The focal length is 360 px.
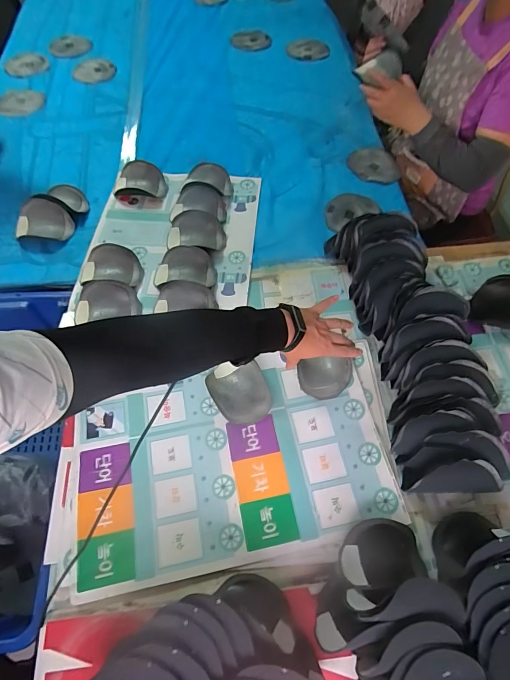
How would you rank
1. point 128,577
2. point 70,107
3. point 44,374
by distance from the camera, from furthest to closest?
point 70,107 → point 128,577 → point 44,374

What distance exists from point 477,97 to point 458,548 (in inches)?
43.00

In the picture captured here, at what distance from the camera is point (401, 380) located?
2.093 ft

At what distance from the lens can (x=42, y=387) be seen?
0.949 ft

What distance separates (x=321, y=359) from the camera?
0.675 metres

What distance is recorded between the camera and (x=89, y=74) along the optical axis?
1.379 metres

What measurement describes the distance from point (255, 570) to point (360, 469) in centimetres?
23.7

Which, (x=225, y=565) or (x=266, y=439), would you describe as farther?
(x=266, y=439)

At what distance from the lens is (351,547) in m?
0.532

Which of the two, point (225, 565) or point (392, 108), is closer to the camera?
point (225, 565)

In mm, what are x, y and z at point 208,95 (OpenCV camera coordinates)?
(-150, -803, 1271)

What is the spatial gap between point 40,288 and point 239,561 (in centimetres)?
74.2

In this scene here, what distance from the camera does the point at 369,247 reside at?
29.49 inches

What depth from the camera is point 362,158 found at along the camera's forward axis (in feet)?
3.562

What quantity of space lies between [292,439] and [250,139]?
3.090 ft

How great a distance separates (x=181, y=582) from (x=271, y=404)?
0.321m

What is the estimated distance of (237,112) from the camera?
1.225m

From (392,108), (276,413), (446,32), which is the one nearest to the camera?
(276,413)

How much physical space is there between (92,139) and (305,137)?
63.5cm

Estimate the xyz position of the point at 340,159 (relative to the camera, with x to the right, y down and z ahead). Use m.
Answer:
(0.251, -0.516, 1.084)

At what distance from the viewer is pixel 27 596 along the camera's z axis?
2.099ft

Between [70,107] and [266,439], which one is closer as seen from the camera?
[266,439]

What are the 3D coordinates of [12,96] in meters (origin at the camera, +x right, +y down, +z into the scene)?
(-0.834, -0.832, 1.342)
